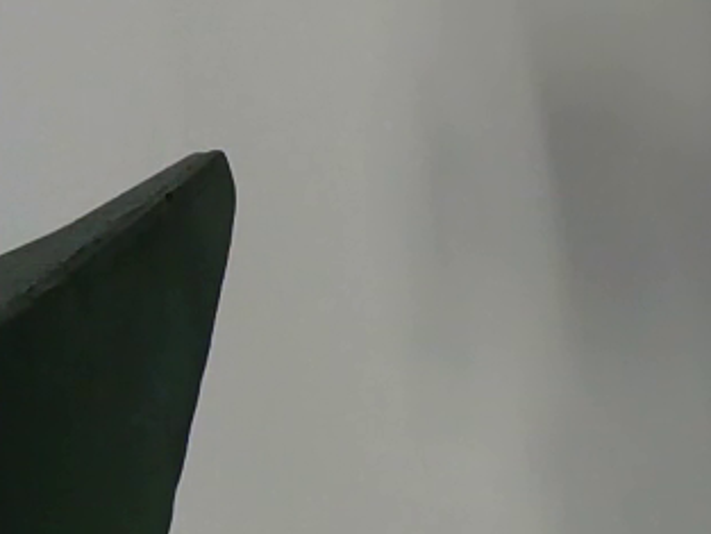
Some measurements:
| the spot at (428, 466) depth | 0.249 m |
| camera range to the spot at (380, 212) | 0.265 m |
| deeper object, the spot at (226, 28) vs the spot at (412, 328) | The spot at (226, 28) |
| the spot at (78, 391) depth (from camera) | 0.103 m |
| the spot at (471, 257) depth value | 0.242 m |
